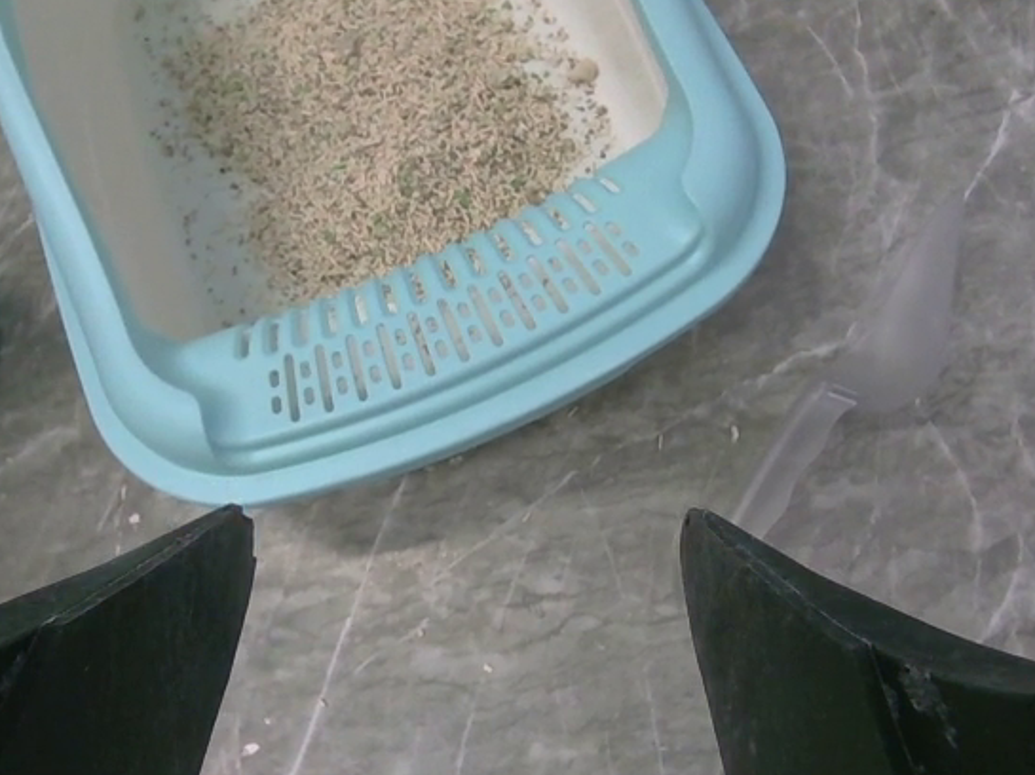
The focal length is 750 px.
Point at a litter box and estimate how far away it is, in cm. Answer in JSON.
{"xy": [225, 405], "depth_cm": 30.5}
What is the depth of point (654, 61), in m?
0.319
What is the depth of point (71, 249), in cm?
32.3
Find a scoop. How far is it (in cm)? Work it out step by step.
Location: (891, 359)
Opposite edges: (842, 356), (907, 402)
Apparent size = √((907 − 842)² + (402 − 356)²) = 80 px
Real size ≈ 3.8 cm
Distance = focal length × real size / apparent size = 750 × 3.8 / 80 = 35.6 cm
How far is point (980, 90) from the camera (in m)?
0.411
